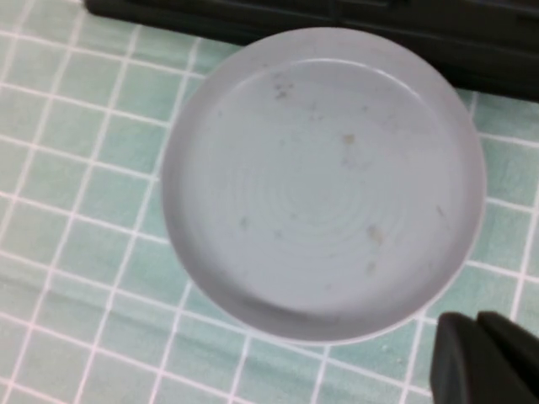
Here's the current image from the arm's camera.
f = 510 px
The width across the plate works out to one hundred ninety-six millimetres.
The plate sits three hundred thirty-two millimetres from the camera.
